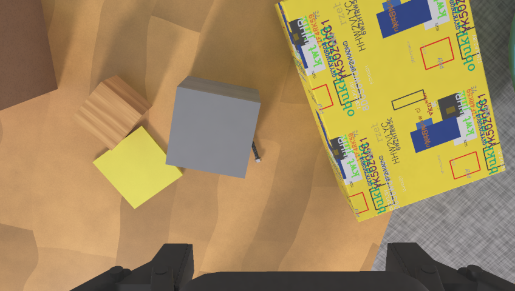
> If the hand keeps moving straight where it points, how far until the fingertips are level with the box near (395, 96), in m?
About 0.099 m
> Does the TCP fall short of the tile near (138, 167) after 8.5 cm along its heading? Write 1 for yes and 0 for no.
1
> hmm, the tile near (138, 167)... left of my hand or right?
Left
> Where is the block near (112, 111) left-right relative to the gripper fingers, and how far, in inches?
4.2 in to the left
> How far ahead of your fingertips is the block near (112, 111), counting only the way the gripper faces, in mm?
About 119 mm
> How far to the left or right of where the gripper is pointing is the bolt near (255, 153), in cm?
1.5 cm to the left
